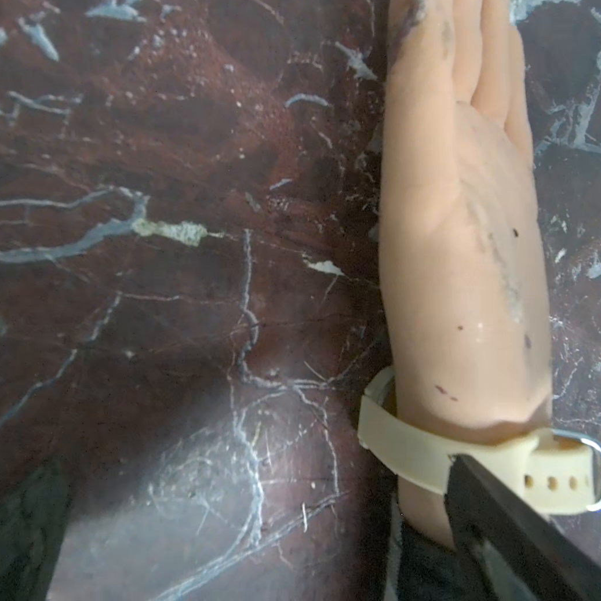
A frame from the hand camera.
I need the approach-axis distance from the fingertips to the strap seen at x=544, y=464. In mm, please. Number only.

6

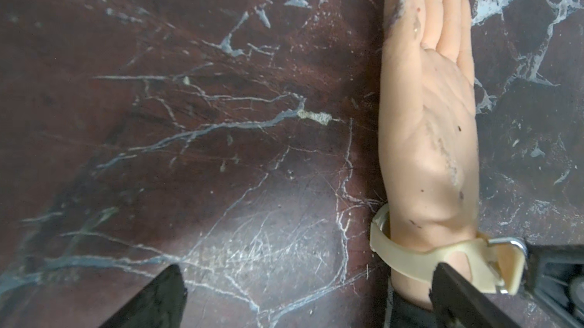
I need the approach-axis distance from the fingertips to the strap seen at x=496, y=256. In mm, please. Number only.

23

